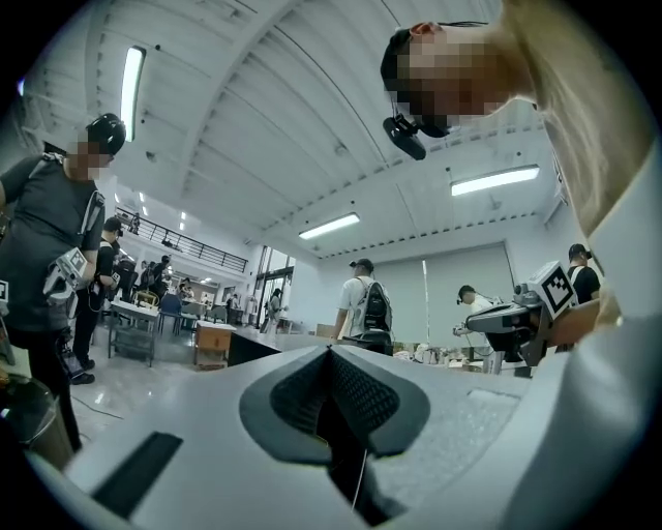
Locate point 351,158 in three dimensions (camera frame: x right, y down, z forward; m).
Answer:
(0.262, -1.322, 1.710)

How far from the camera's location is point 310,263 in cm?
456.8

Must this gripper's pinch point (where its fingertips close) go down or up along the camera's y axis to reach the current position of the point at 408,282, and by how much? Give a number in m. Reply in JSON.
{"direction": "down", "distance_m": 0.353}

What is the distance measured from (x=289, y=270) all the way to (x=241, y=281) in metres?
1.731

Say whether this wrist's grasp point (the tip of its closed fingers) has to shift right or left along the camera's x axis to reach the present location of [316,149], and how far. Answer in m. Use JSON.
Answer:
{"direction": "left", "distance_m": 0.177}

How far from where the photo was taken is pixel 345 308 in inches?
60.15

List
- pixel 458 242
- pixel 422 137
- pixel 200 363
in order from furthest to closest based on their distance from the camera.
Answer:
pixel 458 242 > pixel 200 363 > pixel 422 137

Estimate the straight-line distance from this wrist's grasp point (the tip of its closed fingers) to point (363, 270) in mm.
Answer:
1659

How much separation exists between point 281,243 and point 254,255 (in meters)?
1.898

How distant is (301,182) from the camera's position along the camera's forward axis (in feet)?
7.020

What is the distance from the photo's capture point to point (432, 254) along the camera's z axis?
10.080 feet

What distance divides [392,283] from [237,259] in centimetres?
483.9

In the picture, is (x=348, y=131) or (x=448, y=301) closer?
(x=348, y=131)

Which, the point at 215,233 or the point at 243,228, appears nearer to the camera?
the point at 243,228

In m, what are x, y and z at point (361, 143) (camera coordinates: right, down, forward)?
(0.357, -1.383, 1.487)

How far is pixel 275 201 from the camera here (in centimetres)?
254.7

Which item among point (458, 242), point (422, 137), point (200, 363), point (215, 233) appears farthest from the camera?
point (215, 233)

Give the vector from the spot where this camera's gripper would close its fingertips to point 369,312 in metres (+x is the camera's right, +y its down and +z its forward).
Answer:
(0.361, 0.387, 1.280)

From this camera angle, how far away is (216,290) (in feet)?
16.967

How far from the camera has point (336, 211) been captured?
2.696 m

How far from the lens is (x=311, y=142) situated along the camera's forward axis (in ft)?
4.997

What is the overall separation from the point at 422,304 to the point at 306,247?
10.645 feet

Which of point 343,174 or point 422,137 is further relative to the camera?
point 343,174

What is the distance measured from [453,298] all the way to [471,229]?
1.529 metres

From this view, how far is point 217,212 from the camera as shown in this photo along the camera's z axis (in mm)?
2696

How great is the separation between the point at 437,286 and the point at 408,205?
193.9cm

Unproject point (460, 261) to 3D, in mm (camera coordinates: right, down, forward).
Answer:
(2872, -77, 2833)
